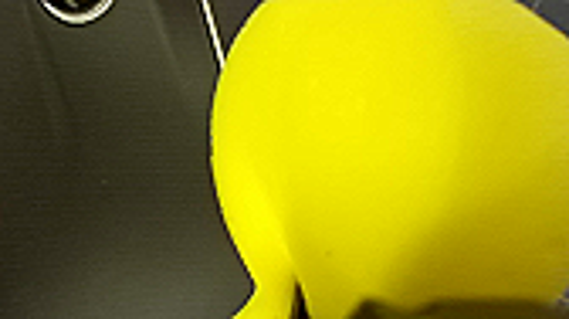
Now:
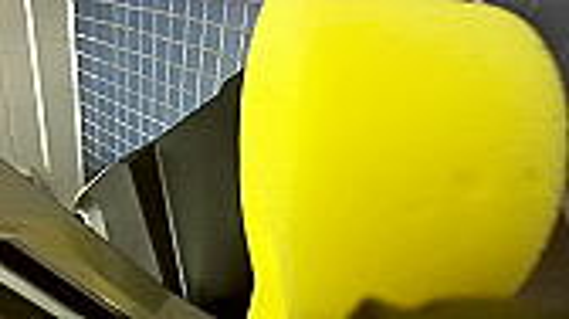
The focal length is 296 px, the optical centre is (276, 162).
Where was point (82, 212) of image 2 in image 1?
out of view
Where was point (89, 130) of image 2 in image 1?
out of view
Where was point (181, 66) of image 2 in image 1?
out of view
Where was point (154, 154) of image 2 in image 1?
out of view
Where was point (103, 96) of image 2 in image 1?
out of view
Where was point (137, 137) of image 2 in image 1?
out of view
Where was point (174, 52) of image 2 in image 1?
out of view
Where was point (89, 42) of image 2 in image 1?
out of view
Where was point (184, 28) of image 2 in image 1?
out of view
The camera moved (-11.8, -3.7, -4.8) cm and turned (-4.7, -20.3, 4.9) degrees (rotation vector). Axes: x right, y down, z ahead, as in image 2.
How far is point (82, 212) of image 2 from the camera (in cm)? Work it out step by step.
Match in image 1: out of view, so can't triangulate
Estimated depth ≈ 49.2 cm
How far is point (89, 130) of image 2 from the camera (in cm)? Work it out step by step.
Match in image 1: out of view, so can't triangulate
Estimated depth ≈ 97.3 cm
